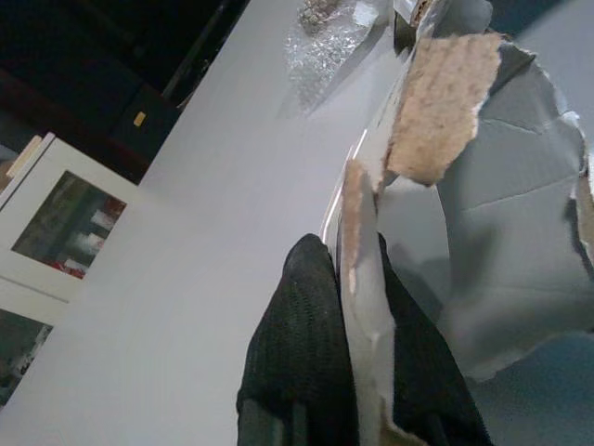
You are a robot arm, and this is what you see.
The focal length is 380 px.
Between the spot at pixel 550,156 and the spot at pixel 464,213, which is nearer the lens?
the spot at pixel 550,156
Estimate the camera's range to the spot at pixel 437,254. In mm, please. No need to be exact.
138 mm
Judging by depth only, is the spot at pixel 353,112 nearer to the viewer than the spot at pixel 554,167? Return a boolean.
false
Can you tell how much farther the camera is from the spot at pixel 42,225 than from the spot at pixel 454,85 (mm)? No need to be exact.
871 mm
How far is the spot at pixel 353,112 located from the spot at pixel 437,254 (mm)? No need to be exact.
145 mm
